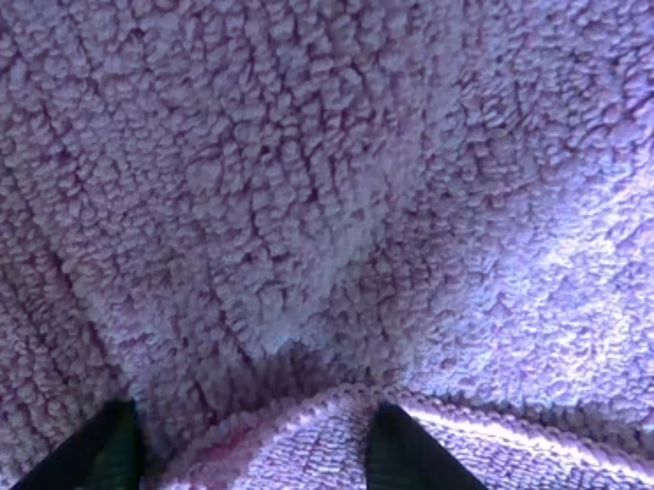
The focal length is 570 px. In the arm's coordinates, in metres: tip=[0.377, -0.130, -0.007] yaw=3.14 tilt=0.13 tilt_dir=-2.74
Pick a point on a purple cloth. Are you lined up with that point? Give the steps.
Purple cloth: pixel (215, 164)
Where the gripper would land: (243, 432)
Offset right in the picture ≈ -0.004 m
Offset up in the picture ≈ 0.048 m
Picture right, in the arm's axes = (cos(yaw), sin(yaw)) = (cos(3.14), sin(3.14)) = (-1.000, 0.002)
Picture up, in the arm's axes = (-sin(yaw), cos(yaw)) = (-0.002, -1.000)
Move = offset right × picture right + offset up × picture up = -0.004 × (-1.000, 0.002) + 0.048 × (-0.002, -1.000) = (0.004, -0.048) m
Goal = tip + move = (0.377, -0.130) + (0.004, -0.048) = (0.381, -0.178) m
Distance to move = √(0.004² + (-0.048)²) = 0.048 m
Lined up (within 0.02 m)? 0.048 ≥ 0.02, so no
